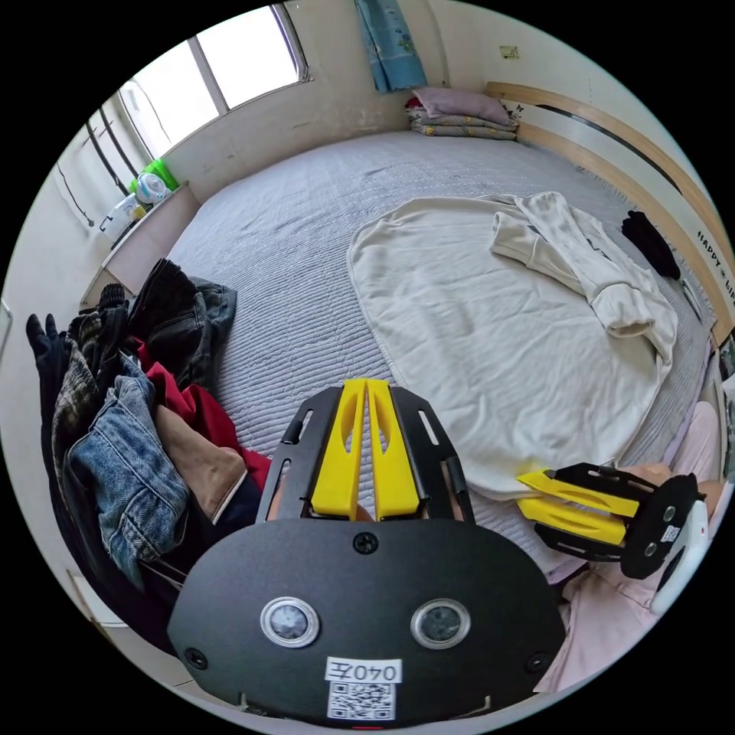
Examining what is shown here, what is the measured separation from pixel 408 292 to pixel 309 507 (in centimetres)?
28.3

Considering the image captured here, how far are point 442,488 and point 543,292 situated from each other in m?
0.34

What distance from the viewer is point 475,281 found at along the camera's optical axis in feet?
0.93

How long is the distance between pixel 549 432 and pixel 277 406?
12.62 inches

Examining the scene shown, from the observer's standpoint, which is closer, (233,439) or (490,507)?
(490,507)

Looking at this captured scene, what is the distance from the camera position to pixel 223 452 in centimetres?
18.2

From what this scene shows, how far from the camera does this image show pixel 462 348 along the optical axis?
0.24m

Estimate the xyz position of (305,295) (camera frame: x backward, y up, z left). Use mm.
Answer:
(-321, 126, 102)

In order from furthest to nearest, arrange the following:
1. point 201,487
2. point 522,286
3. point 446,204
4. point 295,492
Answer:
point 446,204 > point 522,286 > point 201,487 > point 295,492

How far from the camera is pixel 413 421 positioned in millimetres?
91

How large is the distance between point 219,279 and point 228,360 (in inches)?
10.66

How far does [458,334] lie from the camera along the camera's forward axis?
0.25m

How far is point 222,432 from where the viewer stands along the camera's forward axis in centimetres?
22.1

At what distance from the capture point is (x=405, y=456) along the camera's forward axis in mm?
77

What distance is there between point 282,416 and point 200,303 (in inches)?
9.96

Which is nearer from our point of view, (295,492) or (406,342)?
(295,492)

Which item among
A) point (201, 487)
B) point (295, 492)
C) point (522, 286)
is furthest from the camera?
point (522, 286)

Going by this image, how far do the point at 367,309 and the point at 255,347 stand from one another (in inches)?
7.00

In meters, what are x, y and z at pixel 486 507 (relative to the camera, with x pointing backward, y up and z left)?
(-0.170, -0.131, -0.115)

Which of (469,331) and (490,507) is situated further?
(469,331)

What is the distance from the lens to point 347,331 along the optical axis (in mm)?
279

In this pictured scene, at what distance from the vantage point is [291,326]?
30.0 cm

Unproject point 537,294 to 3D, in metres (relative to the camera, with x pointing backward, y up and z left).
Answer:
(-0.253, 0.121, -0.254)
